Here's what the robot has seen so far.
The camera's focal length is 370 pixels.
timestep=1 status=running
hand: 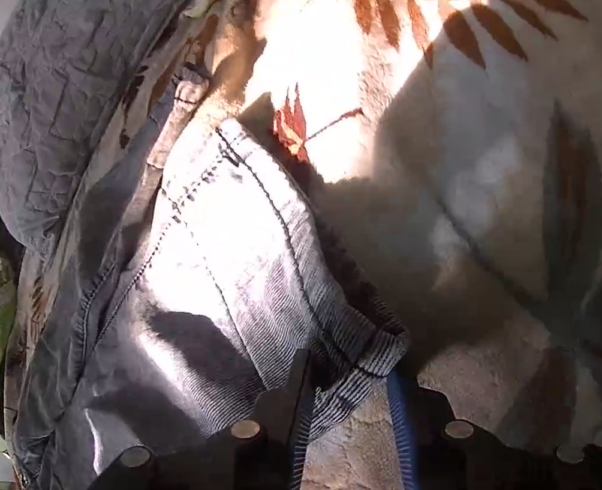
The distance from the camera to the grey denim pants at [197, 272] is 20.4 centimeters.
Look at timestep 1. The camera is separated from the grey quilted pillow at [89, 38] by 38.0 centimeters.
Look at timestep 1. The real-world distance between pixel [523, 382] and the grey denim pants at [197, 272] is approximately 17.1 centimeters.
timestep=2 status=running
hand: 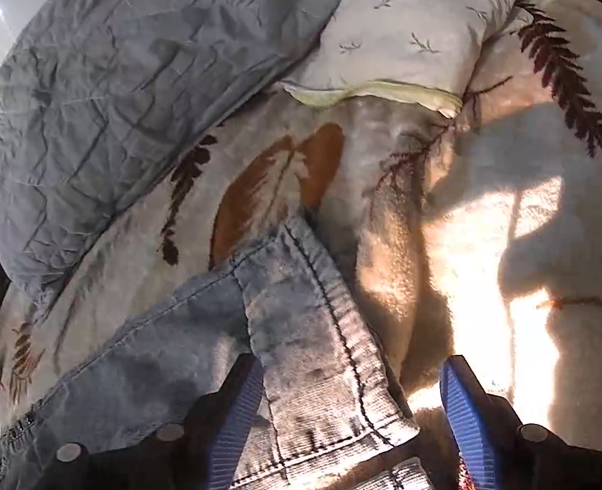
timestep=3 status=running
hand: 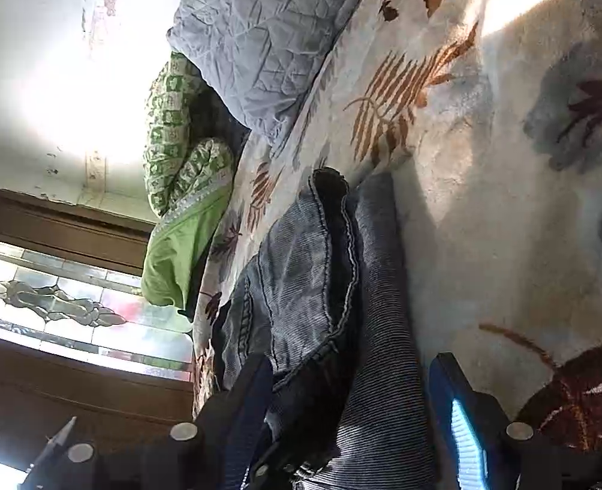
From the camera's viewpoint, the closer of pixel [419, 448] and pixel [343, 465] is pixel [419, 448].
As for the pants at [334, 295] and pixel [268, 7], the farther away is pixel [268, 7].
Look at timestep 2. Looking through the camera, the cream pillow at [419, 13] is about 22.2 centimeters away.
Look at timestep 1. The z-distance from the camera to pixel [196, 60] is 35.6 centimeters.
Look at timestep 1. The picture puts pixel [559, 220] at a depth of 10.6 centimeters.
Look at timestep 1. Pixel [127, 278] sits 25.4 centimeters from the camera.
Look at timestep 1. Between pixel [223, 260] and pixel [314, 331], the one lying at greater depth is pixel [223, 260].
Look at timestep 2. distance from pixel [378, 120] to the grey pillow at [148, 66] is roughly 21.5 centimeters
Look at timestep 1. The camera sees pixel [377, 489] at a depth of 12.3 centimeters.
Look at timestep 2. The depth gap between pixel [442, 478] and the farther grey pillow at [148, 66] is 16.0 centimeters.
